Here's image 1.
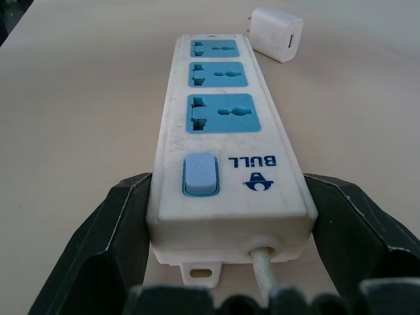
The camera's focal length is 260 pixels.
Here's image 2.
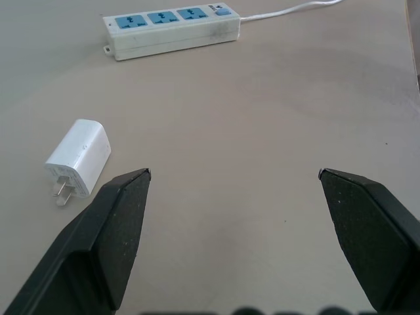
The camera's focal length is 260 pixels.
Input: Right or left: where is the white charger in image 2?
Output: left
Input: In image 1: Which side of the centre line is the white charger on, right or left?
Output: right
